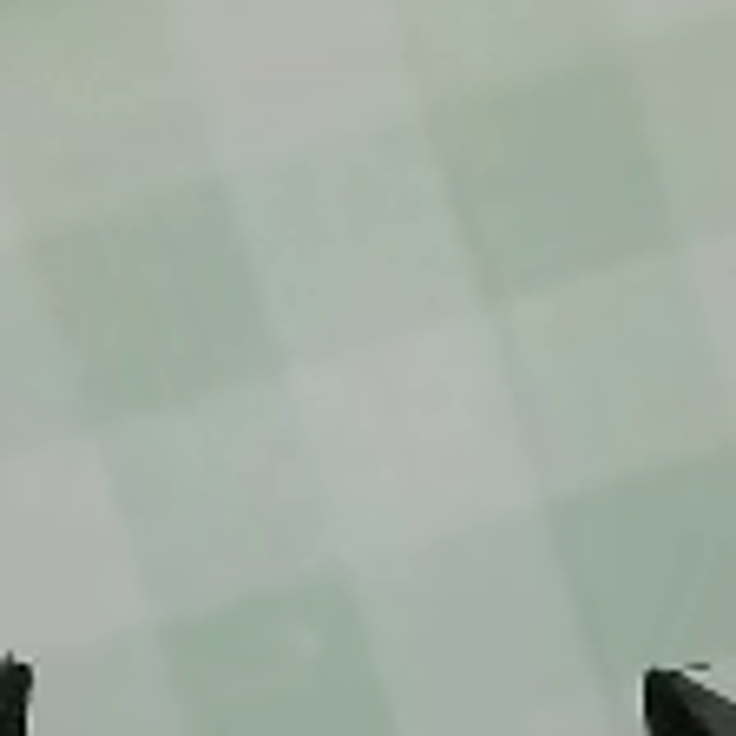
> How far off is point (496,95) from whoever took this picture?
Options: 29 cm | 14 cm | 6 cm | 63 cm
29 cm
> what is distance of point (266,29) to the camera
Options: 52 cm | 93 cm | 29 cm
29 cm
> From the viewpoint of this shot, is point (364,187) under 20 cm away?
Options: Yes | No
No
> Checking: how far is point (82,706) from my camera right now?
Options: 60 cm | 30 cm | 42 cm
30 cm
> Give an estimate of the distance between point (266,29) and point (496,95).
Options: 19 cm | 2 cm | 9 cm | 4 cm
4 cm
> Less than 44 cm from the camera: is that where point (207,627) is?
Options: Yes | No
Yes
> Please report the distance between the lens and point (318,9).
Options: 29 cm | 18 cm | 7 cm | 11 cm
29 cm
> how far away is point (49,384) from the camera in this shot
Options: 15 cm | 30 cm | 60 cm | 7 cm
30 cm
